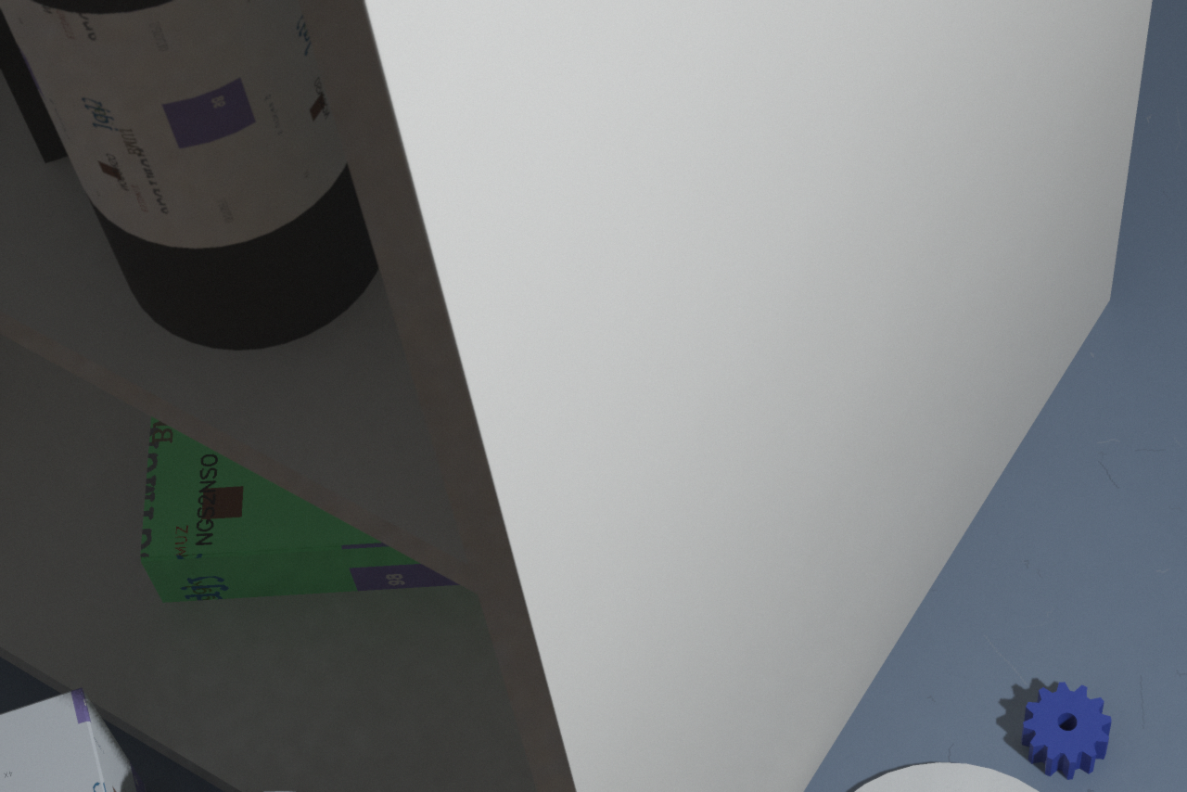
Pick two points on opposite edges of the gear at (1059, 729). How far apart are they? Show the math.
Physical size: about 2.7 cm
Endpoints: (1023, 723), (1108, 737)
Size in the image = sqrt((1108 - 1023)^2 + (737 - 723)^2) = 86 px
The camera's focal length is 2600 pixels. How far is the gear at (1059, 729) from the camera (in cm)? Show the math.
Distance from the camera = focal length * physical size / size in the image = 2600 * 2.7 / 86 = 81.6 cm
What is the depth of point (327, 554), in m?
0.84
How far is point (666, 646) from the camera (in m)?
0.63
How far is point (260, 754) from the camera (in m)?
0.84
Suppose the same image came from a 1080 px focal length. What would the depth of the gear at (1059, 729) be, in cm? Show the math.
Distance from the camera = focal length * physical size / size in the image = 1080 * 2.7 / 86 = 33.9 cm
